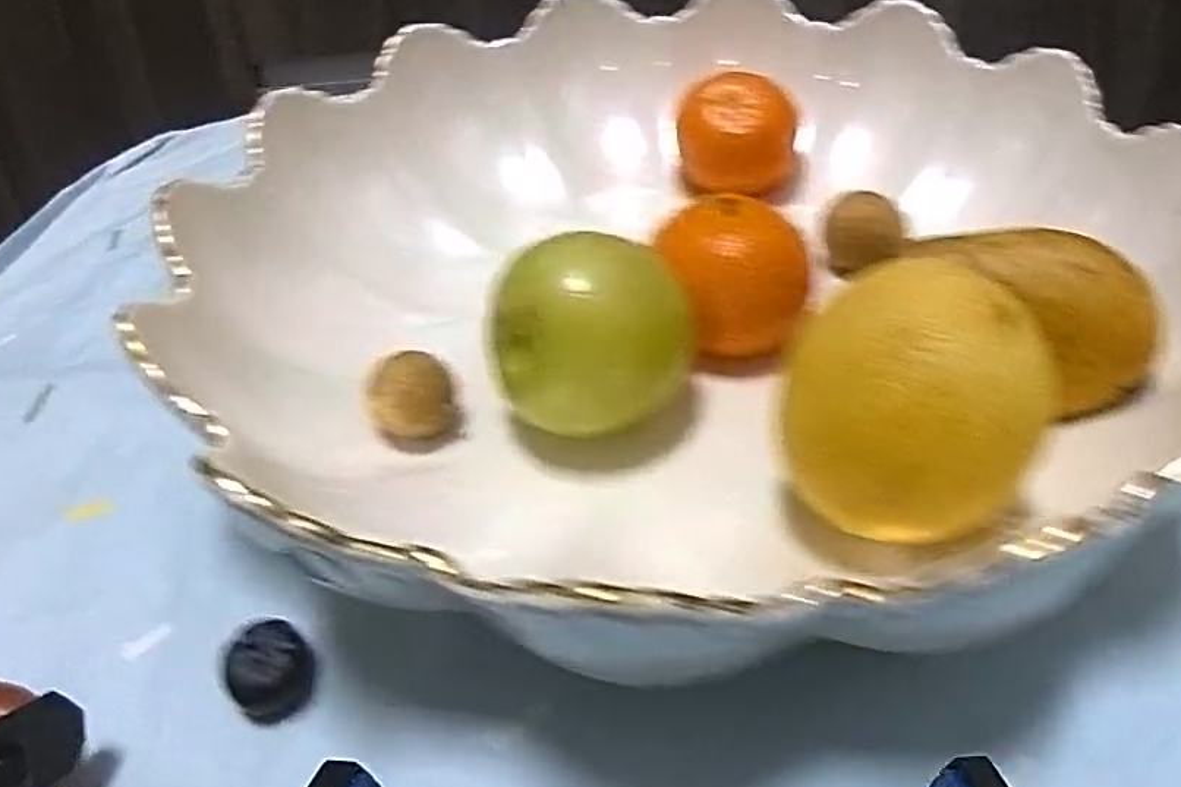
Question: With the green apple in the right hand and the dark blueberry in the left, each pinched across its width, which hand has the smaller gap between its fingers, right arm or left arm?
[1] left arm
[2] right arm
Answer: [1] left arm

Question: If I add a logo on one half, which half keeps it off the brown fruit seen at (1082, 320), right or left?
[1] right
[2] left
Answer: [2] left

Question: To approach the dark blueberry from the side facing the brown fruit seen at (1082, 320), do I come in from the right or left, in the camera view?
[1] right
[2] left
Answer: [1] right

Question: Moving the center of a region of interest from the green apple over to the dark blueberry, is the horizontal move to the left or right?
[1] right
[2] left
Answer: [2] left

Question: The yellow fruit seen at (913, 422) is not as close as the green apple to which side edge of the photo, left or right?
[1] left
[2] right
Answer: [1] left

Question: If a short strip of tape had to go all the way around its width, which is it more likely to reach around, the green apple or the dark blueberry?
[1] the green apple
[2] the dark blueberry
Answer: [2] the dark blueberry

